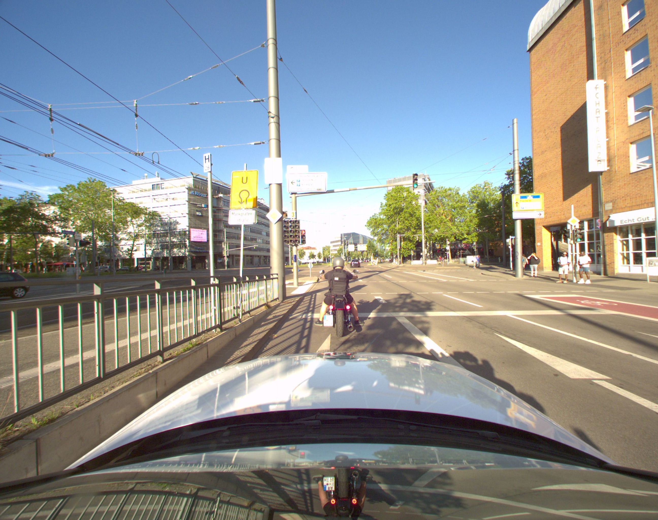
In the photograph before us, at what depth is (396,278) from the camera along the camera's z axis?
19466mm

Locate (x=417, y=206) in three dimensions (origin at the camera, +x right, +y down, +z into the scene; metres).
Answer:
(20.72, -12.67, 60.38)

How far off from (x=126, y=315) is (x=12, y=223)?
198ft

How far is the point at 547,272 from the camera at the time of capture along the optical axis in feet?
63.6

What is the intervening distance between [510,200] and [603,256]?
6428mm

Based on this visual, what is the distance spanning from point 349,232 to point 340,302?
104ft

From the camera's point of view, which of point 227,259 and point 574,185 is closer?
point 574,185

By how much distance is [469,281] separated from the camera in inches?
626

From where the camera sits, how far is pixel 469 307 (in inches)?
301

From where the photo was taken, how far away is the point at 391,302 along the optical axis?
874 centimetres

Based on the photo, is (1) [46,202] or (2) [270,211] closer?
(2) [270,211]

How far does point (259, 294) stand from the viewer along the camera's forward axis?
6113 mm

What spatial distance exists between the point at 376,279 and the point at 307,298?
1033cm

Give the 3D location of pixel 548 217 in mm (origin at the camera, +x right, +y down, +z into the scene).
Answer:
(17707, -3290, 20285)

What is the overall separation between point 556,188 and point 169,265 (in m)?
71.8

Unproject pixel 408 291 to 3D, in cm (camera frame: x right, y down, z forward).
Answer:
(343, 152, 1135)

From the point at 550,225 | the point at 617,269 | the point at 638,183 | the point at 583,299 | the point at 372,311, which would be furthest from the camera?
the point at 550,225

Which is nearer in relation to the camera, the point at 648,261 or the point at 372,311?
the point at 372,311

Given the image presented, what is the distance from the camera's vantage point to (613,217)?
1525cm

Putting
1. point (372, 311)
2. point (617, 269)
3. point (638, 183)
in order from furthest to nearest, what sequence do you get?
1. point (617, 269)
2. point (638, 183)
3. point (372, 311)

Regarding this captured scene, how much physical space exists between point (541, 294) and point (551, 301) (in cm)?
171

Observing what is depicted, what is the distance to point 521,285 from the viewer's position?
13646 mm

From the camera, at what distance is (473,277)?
1889 centimetres
